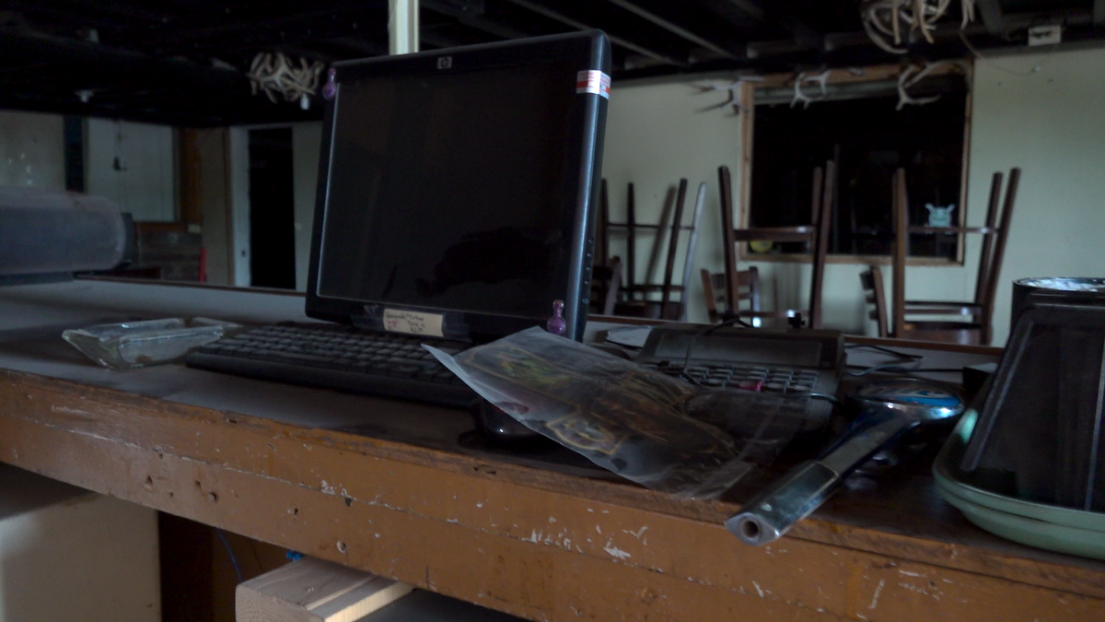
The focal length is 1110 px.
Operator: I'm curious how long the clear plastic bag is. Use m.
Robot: 0.32 m
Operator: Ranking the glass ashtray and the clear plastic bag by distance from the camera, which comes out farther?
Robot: the glass ashtray
